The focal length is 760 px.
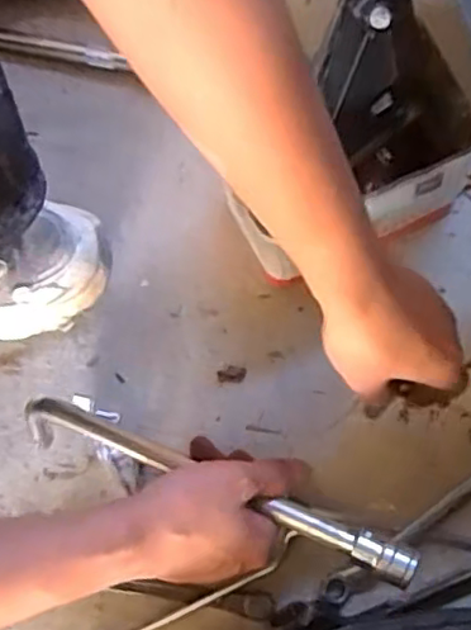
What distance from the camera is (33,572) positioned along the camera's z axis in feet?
1.228

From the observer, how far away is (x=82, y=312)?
607mm

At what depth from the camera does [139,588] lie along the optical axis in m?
0.551

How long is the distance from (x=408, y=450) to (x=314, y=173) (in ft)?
0.960

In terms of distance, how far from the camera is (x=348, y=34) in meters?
0.529

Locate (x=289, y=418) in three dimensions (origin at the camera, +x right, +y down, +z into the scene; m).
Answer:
(0.042, 0.080, 0.581)

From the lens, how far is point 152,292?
62.1 centimetres

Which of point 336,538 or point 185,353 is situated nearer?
point 336,538

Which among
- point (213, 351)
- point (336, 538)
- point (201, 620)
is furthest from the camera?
point (213, 351)

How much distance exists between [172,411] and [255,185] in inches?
11.28

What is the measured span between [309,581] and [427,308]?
0.761 feet

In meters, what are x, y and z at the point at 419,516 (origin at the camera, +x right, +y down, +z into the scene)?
(0.136, 0.149, 0.544)

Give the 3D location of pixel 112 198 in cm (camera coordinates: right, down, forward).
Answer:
(-10.0, -9.4, 65.0)

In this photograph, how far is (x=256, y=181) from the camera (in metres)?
0.344

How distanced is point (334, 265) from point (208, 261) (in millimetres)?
276

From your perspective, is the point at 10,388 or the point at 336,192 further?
the point at 10,388

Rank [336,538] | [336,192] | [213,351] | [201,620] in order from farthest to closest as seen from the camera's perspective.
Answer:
[213,351], [201,620], [336,538], [336,192]

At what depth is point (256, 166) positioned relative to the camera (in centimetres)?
33.8

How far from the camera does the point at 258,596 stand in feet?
1.760

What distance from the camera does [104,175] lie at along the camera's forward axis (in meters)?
0.656

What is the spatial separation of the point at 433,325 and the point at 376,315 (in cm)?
6.0

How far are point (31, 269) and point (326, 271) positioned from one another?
0.279 m
